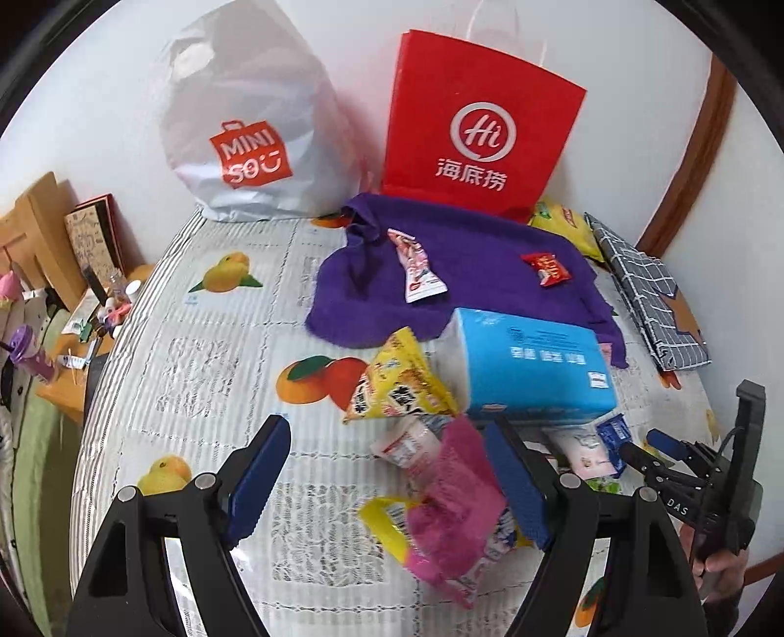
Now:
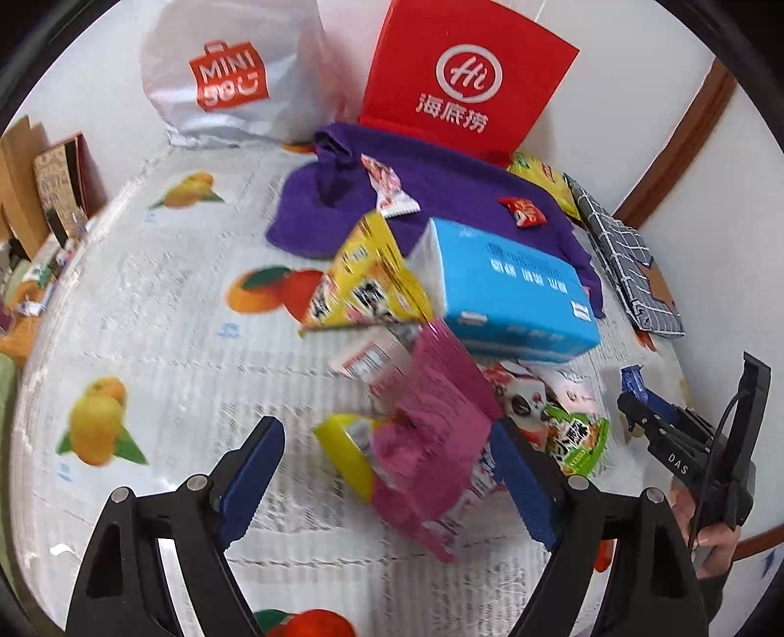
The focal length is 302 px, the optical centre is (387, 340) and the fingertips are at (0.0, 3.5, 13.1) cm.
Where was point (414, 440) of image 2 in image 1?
[439, 520]
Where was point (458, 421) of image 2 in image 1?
[475, 505]
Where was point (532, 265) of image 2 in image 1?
[551, 343]
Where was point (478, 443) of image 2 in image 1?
[492, 519]
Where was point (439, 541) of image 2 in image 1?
[461, 593]
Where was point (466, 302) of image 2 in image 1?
[488, 394]
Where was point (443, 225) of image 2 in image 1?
[467, 316]
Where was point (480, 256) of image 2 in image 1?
[501, 344]
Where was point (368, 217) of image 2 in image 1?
[398, 333]
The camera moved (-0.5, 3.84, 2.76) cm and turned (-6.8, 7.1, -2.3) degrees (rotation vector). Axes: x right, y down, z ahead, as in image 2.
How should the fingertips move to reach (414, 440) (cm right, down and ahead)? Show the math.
In image 1: (439, 520)
Lens distortion: too large to triangulate
Depth by eye ≈ 12.7 cm
Right of the camera ≈ 1.2 cm
Down from the camera ≈ 4.4 cm
From the fingertips = (right, down, depth) - fingertips = (1.2, 4.4, 12.7) - (0.0, 3.5, 13.1) = (1.2, 0.9, -0.4) cm
Between the fingers? yes
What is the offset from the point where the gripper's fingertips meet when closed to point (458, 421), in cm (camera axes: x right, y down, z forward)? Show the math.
In image 1: (475, 505)
Lens distortion: too large to triangulate
Depth by eye ≈ 12.9 cm
Right of the camera ≈ 3.2 cm
Down from the camera ≈ 3.6 cm
From the fingertips = (right, down, depth) - fingertips = (3.2, 3.6, 12.9) - (0.0, 3.5, 13.1) = (3.2, 0.1, -0.2) cm
Between the fingers? maybe
